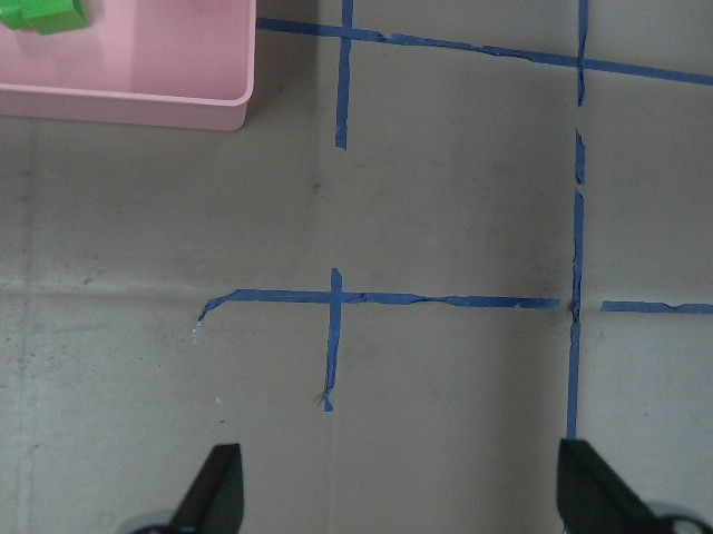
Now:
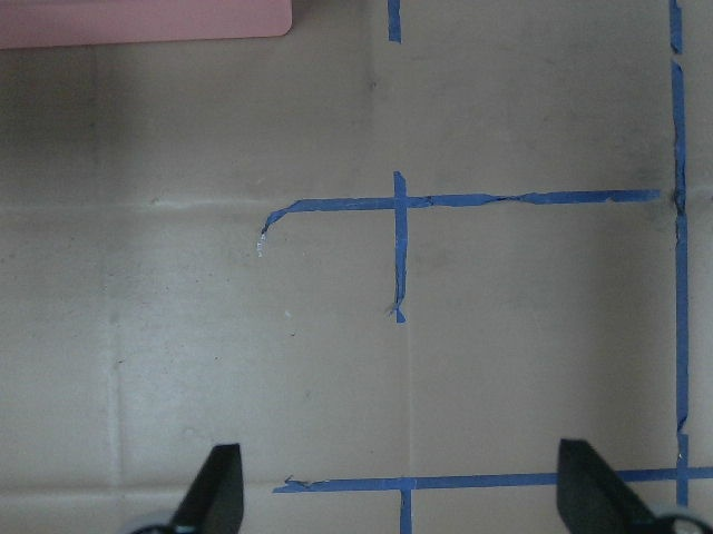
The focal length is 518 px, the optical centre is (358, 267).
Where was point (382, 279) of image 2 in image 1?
[314, 369]
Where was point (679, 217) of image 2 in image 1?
[574, 324]
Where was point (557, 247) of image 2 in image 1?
[472, 345]
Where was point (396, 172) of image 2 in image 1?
[333, 269]
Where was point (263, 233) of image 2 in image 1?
[200, 319]
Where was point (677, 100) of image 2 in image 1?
[578, 223]
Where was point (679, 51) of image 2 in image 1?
[581, 182]
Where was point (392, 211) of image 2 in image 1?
[327, 305]
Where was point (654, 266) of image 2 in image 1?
[552, 365]
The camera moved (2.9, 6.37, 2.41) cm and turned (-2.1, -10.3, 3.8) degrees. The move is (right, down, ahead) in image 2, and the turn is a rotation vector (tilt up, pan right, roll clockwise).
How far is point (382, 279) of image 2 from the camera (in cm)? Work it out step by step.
Match in image 1: (314, 369)
Lens distortion: small
With the camera's turn undone = (314, 369) rotated by (2.1, 10.3, -3.8) degrees = (414, 349)
Parallax in y = 349 - 279 = 70 px
Pixels from centre = 349 - 267 = 82 px
Depth = (focal length × move down - pixels from centre × move ahead) / parallax = (518 × 6.37 - 82 × 2.41) / 70 = (3299.66 - 197.62) / 70 = 3102.04 / 70 = 44.3 cm
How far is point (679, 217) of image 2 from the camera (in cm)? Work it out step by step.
Match in image 1: (574, 324)
Lens distortion: small
With the camera's turn undone = (574, 324) rotated by (2.1, 10.3, -3.8) degrees = (696, 290)
Parallax in y = 290 - 217 = 73 px
Pixels from centre = 290 - 267 = 23 px
Depth = (focal length × move down - pixels from centre × move ahead) / parallax = (518 × 6.37 - 23 × 2.41) / 73 = (3299.66 - 55.43) / 73 = 3244.23 / 73 = 44.4 cm
